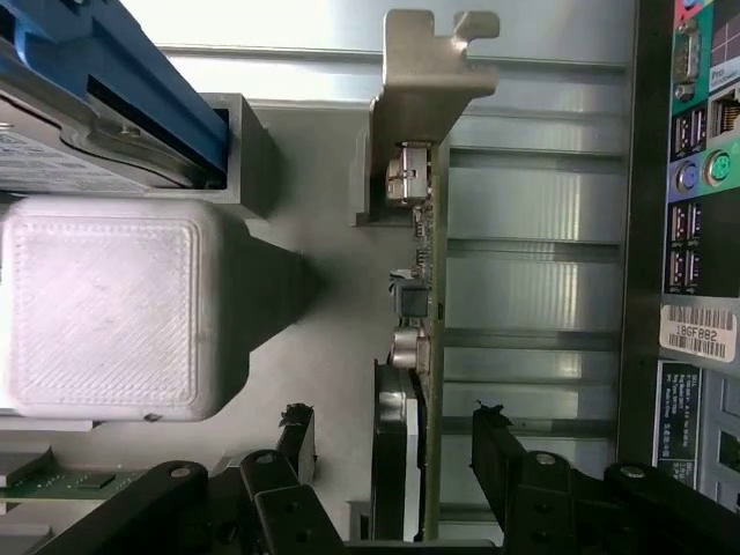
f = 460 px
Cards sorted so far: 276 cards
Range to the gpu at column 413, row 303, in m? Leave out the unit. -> 0.124
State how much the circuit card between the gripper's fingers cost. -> I can't tell the card's price from the photo.
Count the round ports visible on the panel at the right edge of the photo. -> There are two round ports, one purple and one green.
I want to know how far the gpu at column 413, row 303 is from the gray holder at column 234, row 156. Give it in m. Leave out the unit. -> 0.082
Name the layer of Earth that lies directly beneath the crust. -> The mantle
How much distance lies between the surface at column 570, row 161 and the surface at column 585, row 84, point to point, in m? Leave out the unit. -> 0.034
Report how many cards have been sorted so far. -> 276 cards
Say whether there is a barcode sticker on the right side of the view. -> Yes, a white barcode sticker is on the right side.
